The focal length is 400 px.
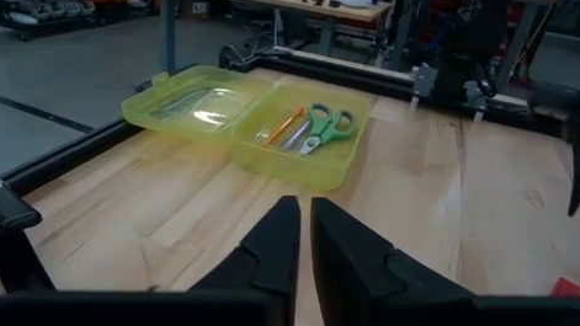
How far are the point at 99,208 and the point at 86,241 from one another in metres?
0.05

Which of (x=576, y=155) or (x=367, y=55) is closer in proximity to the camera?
(x=576, y=155)

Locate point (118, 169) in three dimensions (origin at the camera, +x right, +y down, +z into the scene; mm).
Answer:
(-182, 6, 415)

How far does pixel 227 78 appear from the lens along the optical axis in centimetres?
63.4

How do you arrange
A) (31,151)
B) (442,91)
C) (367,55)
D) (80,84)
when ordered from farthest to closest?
(367,55), (80,84), (31,151), (442,91)

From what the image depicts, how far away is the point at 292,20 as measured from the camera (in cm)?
334.2

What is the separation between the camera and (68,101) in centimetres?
241.0

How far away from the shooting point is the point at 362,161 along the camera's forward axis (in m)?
0.50

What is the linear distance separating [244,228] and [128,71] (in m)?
2.96

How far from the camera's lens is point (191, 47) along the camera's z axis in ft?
11.38

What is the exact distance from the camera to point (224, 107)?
0.57 m

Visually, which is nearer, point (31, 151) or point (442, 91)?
point (442, 91)

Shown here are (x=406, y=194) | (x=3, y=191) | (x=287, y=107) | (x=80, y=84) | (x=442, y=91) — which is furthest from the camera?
(x=80, y=84)

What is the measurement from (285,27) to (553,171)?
10.041 ft

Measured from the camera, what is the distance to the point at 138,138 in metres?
0.48

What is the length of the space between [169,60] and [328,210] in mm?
3105

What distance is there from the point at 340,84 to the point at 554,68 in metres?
3.84

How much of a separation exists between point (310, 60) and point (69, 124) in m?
1.84

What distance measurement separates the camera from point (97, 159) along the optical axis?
0.42 m

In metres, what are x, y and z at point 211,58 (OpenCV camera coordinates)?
(-0.654, -0.865, 3.242)

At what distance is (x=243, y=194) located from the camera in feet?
1.33

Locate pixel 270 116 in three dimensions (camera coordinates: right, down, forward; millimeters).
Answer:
(-29, -67, 567)

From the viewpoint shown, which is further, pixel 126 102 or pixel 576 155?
pixel 126 102
